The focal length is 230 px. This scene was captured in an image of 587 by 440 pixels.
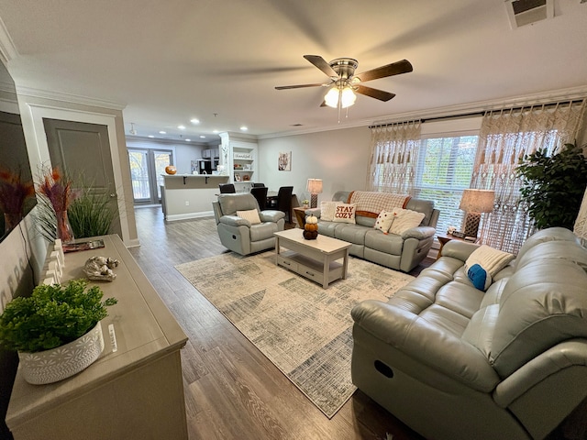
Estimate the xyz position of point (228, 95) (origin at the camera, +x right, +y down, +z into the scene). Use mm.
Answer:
(-877, -1686, 3131)

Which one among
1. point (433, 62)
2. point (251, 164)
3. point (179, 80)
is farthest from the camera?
point (251, 164)

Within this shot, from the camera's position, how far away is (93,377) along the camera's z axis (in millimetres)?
712

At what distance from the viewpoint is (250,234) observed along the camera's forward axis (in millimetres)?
3566

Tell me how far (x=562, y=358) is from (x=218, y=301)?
7.93 ft

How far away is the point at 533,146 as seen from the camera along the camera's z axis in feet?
9.41

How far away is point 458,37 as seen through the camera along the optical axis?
1.67 meters

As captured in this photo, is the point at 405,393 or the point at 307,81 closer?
the point at 405,393

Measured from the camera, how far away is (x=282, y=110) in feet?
12.7

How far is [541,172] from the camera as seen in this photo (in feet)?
8.04

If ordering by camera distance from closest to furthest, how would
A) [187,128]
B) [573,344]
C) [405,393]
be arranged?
[573,344], [405,393], [187,128]

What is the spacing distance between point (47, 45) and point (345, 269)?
353 cm

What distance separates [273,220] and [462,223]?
299cm

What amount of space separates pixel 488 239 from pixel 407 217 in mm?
1105

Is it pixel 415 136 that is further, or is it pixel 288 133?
pixel 288 133

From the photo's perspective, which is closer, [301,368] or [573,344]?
[573,344]

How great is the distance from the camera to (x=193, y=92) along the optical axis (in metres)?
3.01

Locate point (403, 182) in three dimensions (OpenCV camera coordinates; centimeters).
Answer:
(194, -66, 408)

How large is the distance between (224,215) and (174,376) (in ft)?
10.0

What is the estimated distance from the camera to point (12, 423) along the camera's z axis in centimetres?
58

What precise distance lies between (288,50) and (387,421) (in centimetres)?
269

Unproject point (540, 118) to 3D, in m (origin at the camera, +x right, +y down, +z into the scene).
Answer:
(3.00, -1.23, 2.80)

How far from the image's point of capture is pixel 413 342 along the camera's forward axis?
1.09 meters
